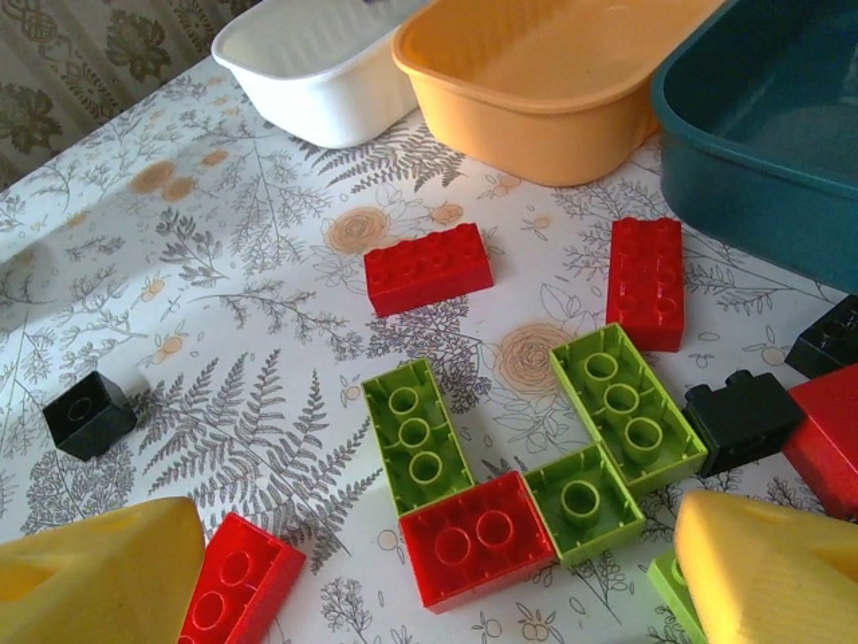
<question>Which lies at a greater distance from the gripper's fingertips, the lime green brick near (624, 405) or the orange container near (531, 86)? Format: JSON</question>
<answer>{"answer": "orange container"}</answer>
<question>Is the black cube near (90, 416) to the right of the tool center point of the end effector? Format: JSON</question>
<answer>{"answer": false}</answer>
<question>In image coordinates, must the teal container near (755, 99) move up or down to reach the red lego near (439, 267)? Format: JSON</question>
<answer>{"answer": "down"}</answer>
<question>If the robot picked up the teal container near (755, 99), which way would it have to carry it in the image to reach the black cube near (90, 416), down or up? Format: JSON</question>
<answer>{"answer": "down"}</answer>
<question>Is the black cube near (90, 416) found to the left or right of the teal container near (755, 99) in this wrist-cam image? Format: JSON</question>
<answer>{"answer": "left"}</answer>
<question>In the frame, is the lime green brick near (624, 405) to the right or to the left of the red lego near (439, 267)? Format: JSON</question>
<answer>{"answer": "right"}</answer>
